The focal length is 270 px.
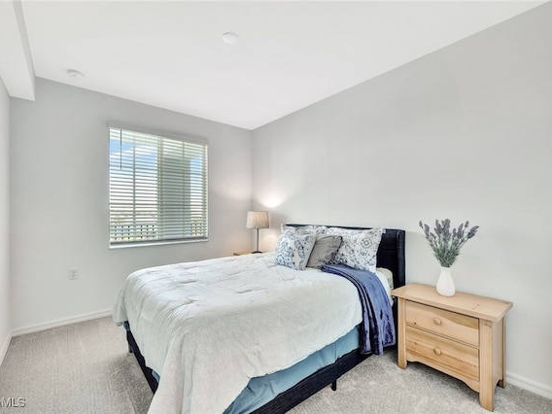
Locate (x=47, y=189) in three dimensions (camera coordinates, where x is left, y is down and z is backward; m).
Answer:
(2.51, -0.20, -2.87)

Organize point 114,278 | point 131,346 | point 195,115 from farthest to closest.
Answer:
1. point 195,115
2. point 114,278
3. point 131,346

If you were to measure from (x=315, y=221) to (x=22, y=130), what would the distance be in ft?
11.2

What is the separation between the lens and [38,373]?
2065mm

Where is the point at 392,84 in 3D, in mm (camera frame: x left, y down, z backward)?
(-1177, -1250, -2760)

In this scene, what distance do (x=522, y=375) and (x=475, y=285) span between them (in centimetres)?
66

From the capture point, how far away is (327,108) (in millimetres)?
3390

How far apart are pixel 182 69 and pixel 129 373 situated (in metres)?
2.79

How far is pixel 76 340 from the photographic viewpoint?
103 inches

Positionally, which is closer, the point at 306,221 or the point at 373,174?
the point at 373,174

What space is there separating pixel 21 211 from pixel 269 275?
269 centimetres

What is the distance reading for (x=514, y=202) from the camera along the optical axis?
6.69ft

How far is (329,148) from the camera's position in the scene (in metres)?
3.37

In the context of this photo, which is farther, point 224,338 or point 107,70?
point 107,70

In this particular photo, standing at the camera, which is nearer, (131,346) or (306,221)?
(131,346)

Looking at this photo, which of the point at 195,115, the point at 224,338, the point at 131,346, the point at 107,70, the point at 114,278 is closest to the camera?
the point at 224,338

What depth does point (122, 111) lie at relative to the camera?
3367 mm

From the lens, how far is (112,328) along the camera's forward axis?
2.89 m

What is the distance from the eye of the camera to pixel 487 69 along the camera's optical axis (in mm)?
2167

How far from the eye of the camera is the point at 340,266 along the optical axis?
2.49m

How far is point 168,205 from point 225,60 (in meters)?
2.15

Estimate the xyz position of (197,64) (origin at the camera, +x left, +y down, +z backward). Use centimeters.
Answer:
(77, -139, -260)

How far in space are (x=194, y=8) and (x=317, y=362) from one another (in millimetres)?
2604
